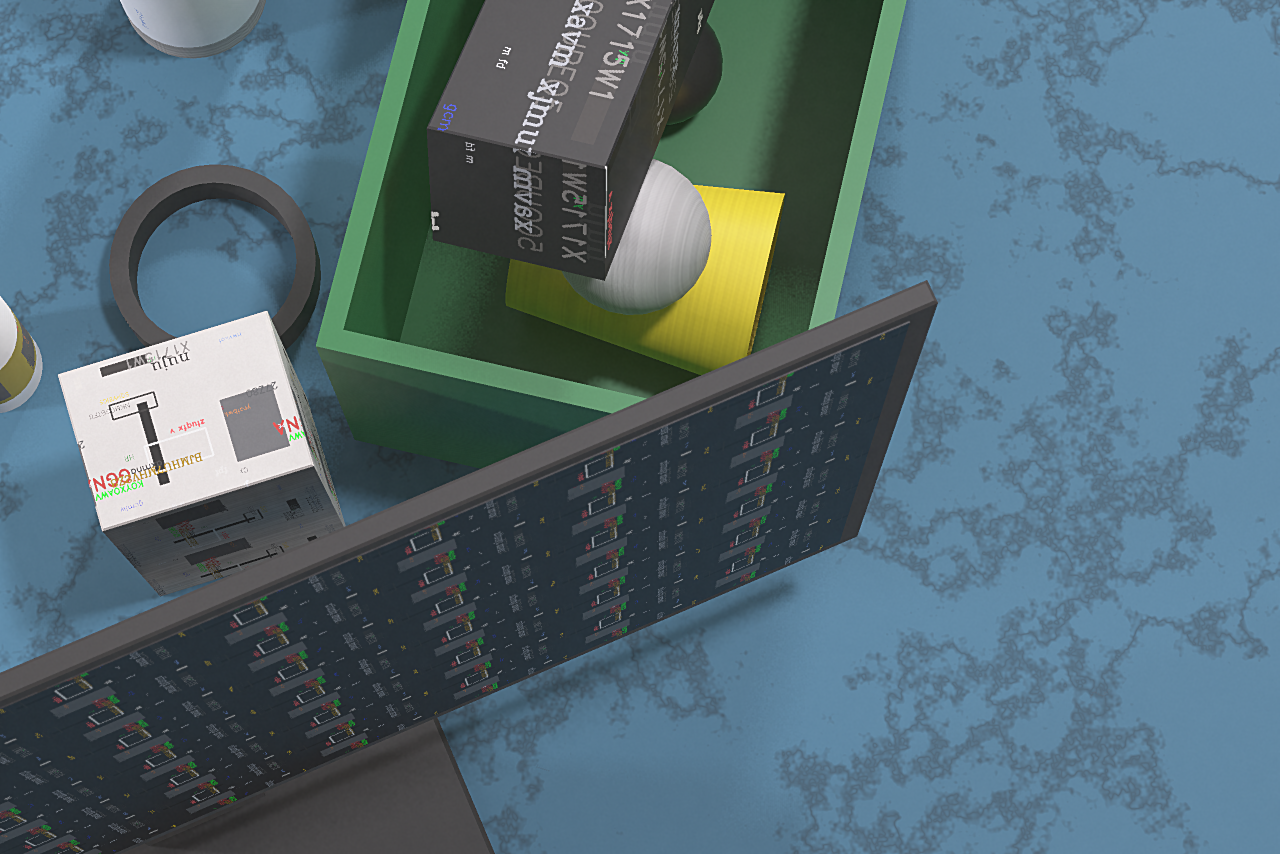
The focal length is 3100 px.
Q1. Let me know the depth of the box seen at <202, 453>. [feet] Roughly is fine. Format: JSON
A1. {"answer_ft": 4}

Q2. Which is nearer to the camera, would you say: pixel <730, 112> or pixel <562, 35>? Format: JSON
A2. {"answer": "pixel <562, 35>"}

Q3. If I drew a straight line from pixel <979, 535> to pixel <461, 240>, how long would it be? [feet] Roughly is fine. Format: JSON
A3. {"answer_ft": 1}

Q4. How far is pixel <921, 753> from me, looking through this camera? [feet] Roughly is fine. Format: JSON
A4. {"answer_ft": 5}

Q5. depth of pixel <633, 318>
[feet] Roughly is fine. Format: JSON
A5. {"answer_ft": 4}

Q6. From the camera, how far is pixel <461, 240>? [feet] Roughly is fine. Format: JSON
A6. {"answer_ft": 4}

